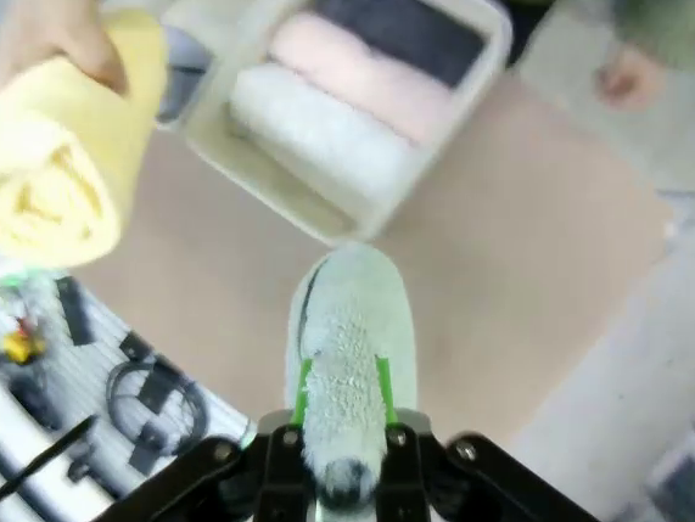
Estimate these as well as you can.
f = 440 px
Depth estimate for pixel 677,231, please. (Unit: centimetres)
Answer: Along the camera's viewing axis, pixel 677,231 is 129.0cm out.
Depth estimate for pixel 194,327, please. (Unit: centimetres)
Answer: Along the camera's viewing axis, pixel 194,327 is 60.8cm out.
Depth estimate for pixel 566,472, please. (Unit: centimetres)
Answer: Along the camera's viewing axis, pixel 566,472 is 149.1cm out.
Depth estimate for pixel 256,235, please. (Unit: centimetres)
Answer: Along the camera's viewing axis, pixel 256,235 is 57.1cm out.
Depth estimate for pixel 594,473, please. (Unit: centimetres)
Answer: Along the camera's viewing axis, pixel 594,473 is 147.6cm out.
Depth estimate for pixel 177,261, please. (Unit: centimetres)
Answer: Along the camera's viewing axis, pixel 177,261 is 59.6cm out.
